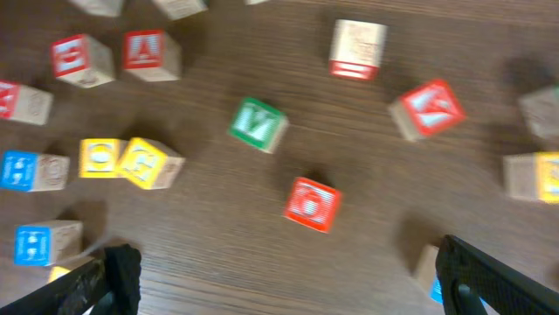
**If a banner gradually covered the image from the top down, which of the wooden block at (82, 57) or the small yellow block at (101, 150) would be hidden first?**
the wooden block

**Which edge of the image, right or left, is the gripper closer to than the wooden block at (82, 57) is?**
right

